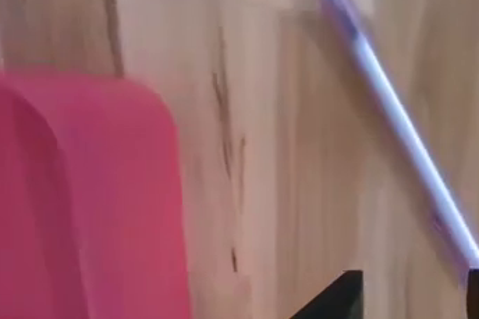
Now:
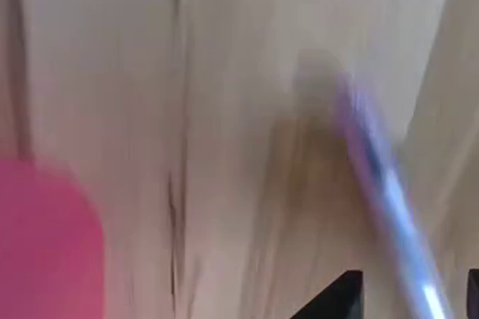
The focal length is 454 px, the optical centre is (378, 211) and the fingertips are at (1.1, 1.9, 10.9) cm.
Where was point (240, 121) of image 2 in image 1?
[256, 18]
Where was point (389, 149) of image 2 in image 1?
[359, 18]
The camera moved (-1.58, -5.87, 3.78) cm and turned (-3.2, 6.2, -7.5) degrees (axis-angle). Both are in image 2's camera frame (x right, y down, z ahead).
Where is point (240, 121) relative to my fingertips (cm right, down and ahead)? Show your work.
Same point in image 1: (256, 18)
Lens distortion: small
Corrected for the turn = (256, 18) rotated by (3.2, -6.2, 7.5) degrees = (228, -38)
Disparity in y = -38 − 121 = -159 px
Pixels from centre = -38 − 211 = -249 px
Depth = (focal length × move down − pixels from centre × move ahead) / disparity = (454 × (-5.87) − (-249) × 3.78) / (-159) = (-2664.98 − (-941.22)) / (-159) = -1723.76 / (-159) = 10.8 cm
Right of the camera = (x − centre x) × depth / focal length = (240 − 378) × 10.8 / 454 = -3.3 cm
Down from the camera = (y − centre y) × depth / focal length = (121 − 211) × 10.8 / 454 = -2.1 cm
Offset = (right, down, depth) − fingertips = (-3.3, -2.1, 10.8) − (1.1, 1.9, 10.9) = (-4.4, -4.0, -0.1) cm
Between the fingers? no
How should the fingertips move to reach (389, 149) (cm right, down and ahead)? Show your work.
Same point in image 1: (359, 18)
Lens distortion: small
Corrected for the turn = (359, 18) rotated by (3.2, -6.2, 7.5) degrees = (336, -18)
Disparity in y = -18 − 149 = -167 px
Pixels from centre = -18 − 211 = -229 px
Depth = (focal length × move down − pixels from centre × move ahead) / disparity = (454 × (-5.87) − (-229) × 3.78) / (-167) = (-2664.98 − (-865.62)) / (-167) = -1799.36 / (-167) = 10.8 cm
Right of the camera = (x − centre x) × depth / focal length = (389 − 378) × 10.8 / 454 = 0.3 cm
Down from the camera = (y − centre y) × depth / focal length = (149 − 211) × 10.8 / 454 = -1.5 cm
Offset = (right, down, depth) − fingertips = (0.3, -1.5, 10.8) − (1.1, 1.9, 10.9) = (-0.8, -3.4, -0.1) cm
Between the fingers? no
